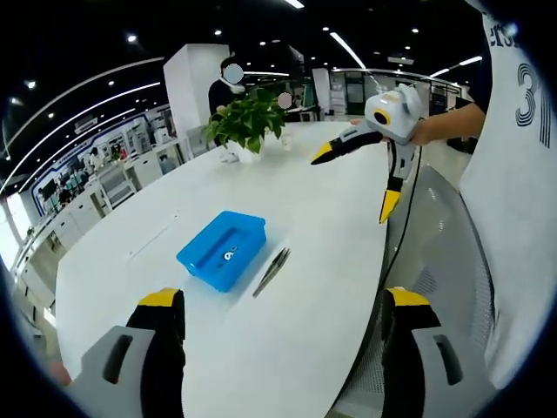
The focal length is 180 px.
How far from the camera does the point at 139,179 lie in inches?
79.43

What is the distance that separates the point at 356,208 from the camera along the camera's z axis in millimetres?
446

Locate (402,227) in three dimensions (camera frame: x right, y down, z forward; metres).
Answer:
(0.268, 0.039, 0.343)

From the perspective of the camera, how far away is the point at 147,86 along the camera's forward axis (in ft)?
10.21

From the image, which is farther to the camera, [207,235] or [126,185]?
[126,185]

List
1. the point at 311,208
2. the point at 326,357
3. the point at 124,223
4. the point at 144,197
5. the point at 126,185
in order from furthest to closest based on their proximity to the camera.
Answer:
the point at 126,185 > the point at 144,197 > the point at 124,223 > the point at 311,208 > the point at 326,357

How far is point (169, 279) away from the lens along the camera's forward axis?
1.072 feet

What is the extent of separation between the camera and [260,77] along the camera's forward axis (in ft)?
15.30

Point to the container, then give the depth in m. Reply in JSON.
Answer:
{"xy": [221, 249], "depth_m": 0.387}

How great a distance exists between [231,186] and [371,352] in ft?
2.10

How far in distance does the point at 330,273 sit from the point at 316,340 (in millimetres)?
125

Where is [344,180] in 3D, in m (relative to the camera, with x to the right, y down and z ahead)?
(0.208, -0.097, 0.582)

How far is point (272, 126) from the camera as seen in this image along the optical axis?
70.6cm

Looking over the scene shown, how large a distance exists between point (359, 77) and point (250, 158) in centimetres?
617.8

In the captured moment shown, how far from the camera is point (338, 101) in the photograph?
17.543 feet

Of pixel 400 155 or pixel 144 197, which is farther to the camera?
pixel 144 197

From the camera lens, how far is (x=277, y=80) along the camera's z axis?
4.93 meters

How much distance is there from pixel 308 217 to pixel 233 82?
1532 mm
